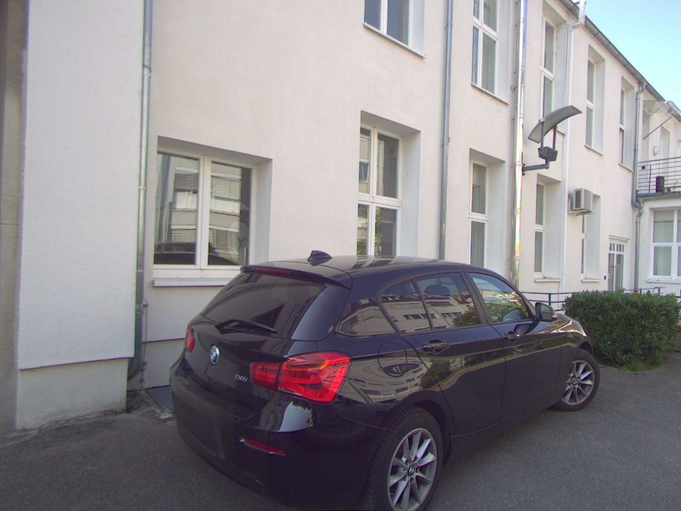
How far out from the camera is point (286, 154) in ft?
17.4

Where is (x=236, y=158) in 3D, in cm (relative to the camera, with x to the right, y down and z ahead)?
(-131, -117, 533)

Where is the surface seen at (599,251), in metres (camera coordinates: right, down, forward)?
(7.90, -0.12, 12.58)

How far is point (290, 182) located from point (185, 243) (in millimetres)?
1463

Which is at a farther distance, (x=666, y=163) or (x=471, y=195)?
(x=666, y=163)

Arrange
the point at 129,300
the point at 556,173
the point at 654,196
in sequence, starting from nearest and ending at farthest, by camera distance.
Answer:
the point at 129,300 < the point at 556,173 < the point at 654,196

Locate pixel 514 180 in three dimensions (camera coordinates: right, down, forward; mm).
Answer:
(3644, -1509, 8683)

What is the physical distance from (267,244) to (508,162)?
6.11 m

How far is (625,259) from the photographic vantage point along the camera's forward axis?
1433 centimetres

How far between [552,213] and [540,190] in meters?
0.65

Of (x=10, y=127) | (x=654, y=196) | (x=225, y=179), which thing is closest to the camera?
(x=10, y=127)

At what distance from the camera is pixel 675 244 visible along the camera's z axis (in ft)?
46.0

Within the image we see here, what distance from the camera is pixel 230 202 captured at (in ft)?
31.0

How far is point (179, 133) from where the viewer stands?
14.7ft

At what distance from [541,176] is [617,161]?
600cm

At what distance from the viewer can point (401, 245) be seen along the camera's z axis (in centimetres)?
717

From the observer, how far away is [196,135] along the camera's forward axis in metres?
4.62

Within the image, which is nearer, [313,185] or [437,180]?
[313,185]

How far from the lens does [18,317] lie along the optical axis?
10.4ft

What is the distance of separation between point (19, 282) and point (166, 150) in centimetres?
217

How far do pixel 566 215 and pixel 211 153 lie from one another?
9520 millimetres

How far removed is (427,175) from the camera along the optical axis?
7121 millimetres
